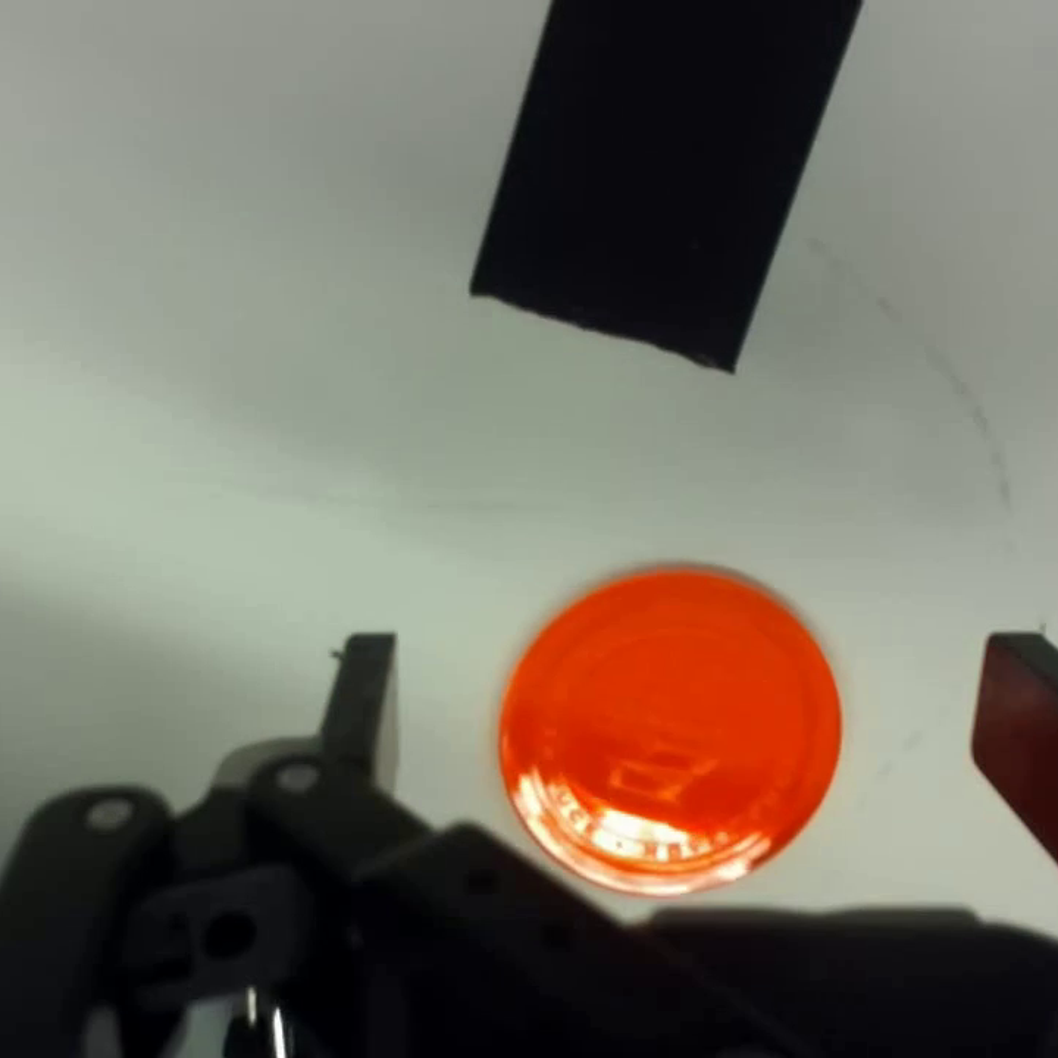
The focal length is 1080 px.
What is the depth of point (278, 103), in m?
0.176
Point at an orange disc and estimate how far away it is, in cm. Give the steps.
Position in the image: (675, 703)
Opposite edges: (529, 829), (809, 634)
Size in pixels = √((809 - 529)² + (829 - 634)²) = 341 px
Real size ≈ 6.6 cm
Depth = focal length × real size / size in pixels = 1080 × 6.6 / 341 = 20.9 cm
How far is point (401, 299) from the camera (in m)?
0.186
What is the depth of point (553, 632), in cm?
20.4
